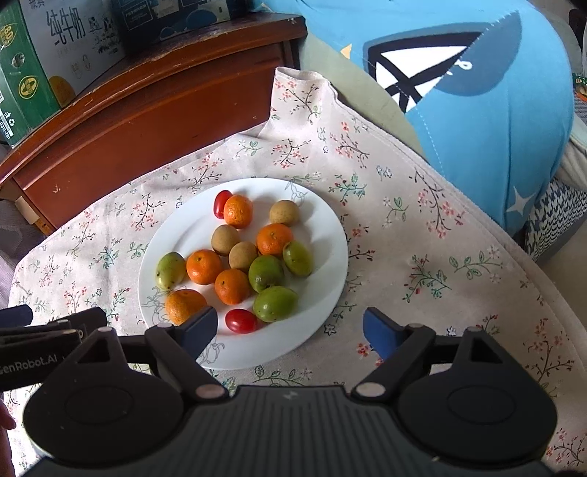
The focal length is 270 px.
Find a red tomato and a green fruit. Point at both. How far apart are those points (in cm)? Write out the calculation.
Red tomato: pixel (223, 196), depth ≈ 28.0 cm
Green fruit: pixel (274, 303), depth ≈ 19.7 cm
Difference across the image ≈ 11.2 cm
Depth difference = 28.0 - 19.7 = 8.3 cm
Total distance = sqrt(difference across the image^2 + depth difference^2) = sqrt(11.2^2 + 8.3^2) = 13.9 cm
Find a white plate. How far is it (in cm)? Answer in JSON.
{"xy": [186, 232], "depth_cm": 28.4}
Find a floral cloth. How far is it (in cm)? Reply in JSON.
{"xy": [429, 259], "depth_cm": 20.6}
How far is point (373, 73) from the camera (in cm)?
18.3
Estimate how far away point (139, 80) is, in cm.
23.8
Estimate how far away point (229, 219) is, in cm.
26.2
